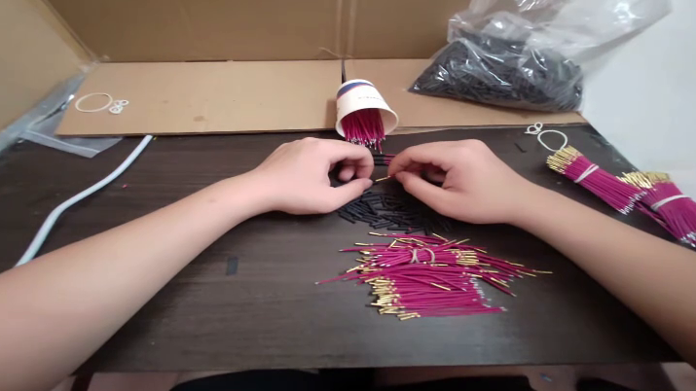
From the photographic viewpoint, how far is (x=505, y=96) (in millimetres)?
387

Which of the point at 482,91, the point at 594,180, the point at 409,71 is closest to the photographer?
the point at 594,180

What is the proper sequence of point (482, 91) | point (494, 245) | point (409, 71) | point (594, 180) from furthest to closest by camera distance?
point (409, 71), point (482, 91), point (594, 180), point (494, 245)

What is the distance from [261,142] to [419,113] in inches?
8.84

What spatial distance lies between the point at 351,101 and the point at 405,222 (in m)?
0.190

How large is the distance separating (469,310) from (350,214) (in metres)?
0.146

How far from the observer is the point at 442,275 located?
29.1 centimetres

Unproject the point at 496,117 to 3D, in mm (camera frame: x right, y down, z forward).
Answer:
(209, -145, 423)

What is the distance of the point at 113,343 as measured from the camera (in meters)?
0.262

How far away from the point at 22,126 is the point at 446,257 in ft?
1.812

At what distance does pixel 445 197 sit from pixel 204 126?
312 millimetres

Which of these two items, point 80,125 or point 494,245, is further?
point 80,125

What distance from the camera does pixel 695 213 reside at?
1.049ft

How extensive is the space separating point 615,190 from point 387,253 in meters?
0.271

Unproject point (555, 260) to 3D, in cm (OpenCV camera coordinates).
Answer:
(19.6, 7.8, 31.5)

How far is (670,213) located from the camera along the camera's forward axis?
13.11 inches

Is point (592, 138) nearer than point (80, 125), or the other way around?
point (80, 125)

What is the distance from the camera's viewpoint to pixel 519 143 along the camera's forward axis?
0.408 metres

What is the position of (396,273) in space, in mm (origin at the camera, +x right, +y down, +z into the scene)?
(42, 88, 291)

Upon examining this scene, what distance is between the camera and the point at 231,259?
0.302 meters

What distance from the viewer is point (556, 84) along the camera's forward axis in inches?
14.39

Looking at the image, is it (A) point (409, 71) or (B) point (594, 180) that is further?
(A) point (409, 71)

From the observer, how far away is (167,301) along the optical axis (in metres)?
0.280
